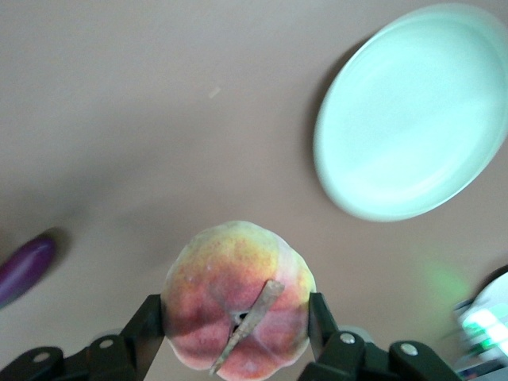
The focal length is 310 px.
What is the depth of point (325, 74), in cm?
31.6
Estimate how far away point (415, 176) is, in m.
0.375
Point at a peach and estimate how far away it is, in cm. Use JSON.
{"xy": [239, 287], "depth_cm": 12.5}
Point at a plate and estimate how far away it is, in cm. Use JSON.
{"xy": [411, 125], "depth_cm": 34.8}
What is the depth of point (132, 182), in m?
0.335
